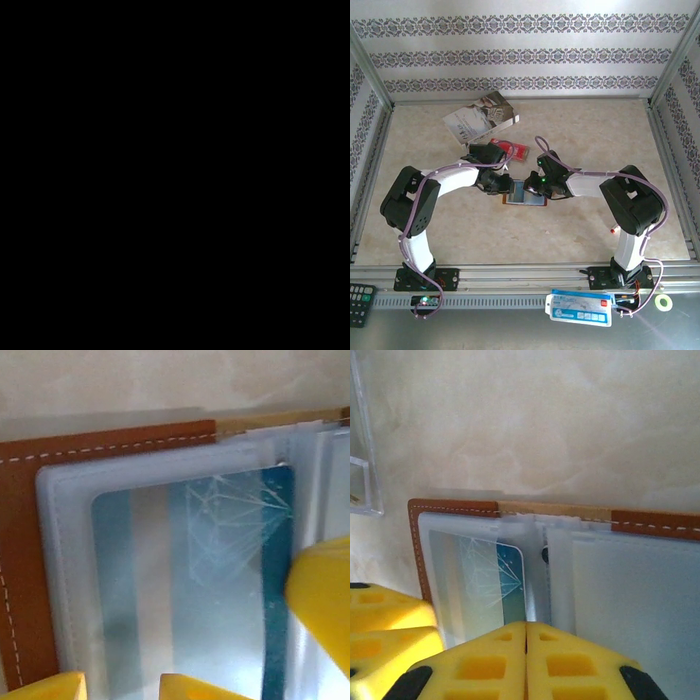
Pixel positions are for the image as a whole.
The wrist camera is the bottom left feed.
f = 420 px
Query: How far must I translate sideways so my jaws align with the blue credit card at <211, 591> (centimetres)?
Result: right by 2.2
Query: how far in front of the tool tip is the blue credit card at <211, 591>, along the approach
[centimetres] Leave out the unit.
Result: 2.0
